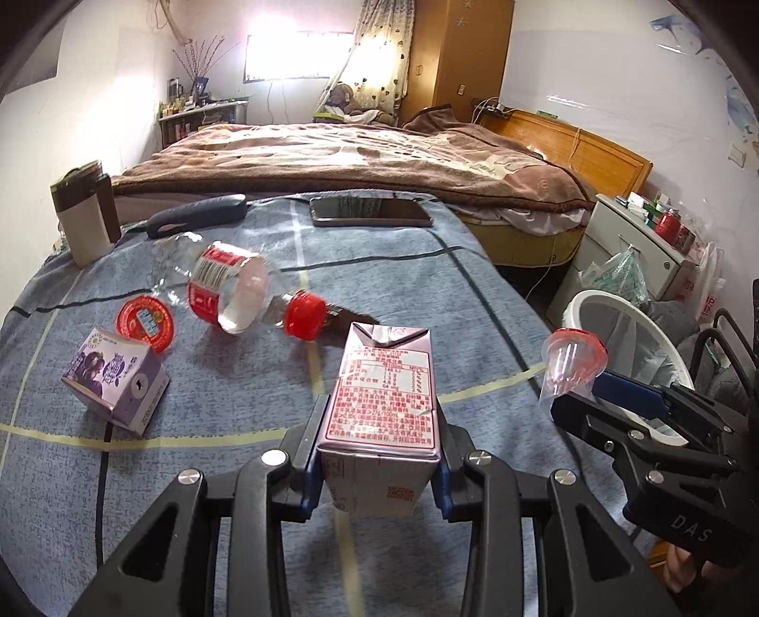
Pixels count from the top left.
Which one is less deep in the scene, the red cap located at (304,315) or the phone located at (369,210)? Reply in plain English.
Of the red cap located at (304,315) and the phone located at (369,210), nearest the camera position is the red cap.
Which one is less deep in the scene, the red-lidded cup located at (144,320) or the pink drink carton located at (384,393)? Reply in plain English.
Of the red-lidded cup located at (144,320) and the pink drink carton located at (384,393), nearest the camera position is the pink drink carton.
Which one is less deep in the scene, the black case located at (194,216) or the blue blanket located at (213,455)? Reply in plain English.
Of the black case located at (194,216) and the blue blanket located at (213,455), nearest the camera position is the blue blanket.
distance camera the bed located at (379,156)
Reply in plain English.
In camera coordinates, the bed located at (379,156) has a depth of 91.2 centimetres.
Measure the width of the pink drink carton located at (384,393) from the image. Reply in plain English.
The true width of the pink drink carton located at (384,393) is 3.6 centimetres.
